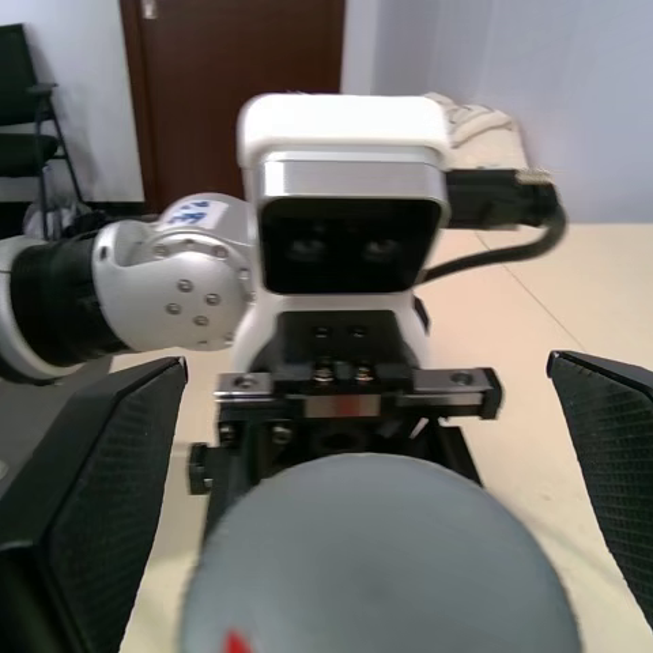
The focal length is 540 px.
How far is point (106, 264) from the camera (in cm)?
20.8
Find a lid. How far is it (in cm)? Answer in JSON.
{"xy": [378, 557], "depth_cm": 6.8}
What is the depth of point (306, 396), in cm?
13.2
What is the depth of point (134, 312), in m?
0.21
